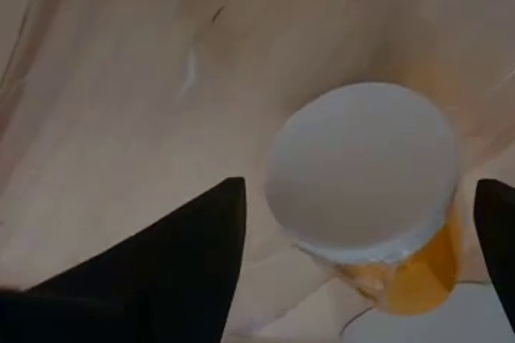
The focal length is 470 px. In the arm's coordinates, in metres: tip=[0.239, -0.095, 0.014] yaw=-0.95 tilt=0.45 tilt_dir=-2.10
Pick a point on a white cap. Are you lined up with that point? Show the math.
White cap: at (362, 167)
Going straight down, the gripper lands at: (368, 202)
Offset right in the image ≈ -0.001 m
Offset up in the image ≈ 0.011 m
Image right, in the arm's axes = (cos(yaw), sin(yaw)) = (cos(-0.95), sin(-0.95)) = (0.582, -0.813)
Image up, in the arm's axes = (-sin(yaw), cos(yaw)) = (0.813, 0.582)
Move = offset right · image right + offset up · image up = -0.001 · (0.582, -0.813) + 0.011 · (0.813, 0.582) = (0.008, 0.007) m
Target = tip + move = (0.239, -0.095) + (0.008, 0.007) = (0.247, -0.088) m
Length of the move = √(0.008² + 0.007²) = 0.011 m
Lined up (within 0.02 m)? 0.011 < 0.02, so yes
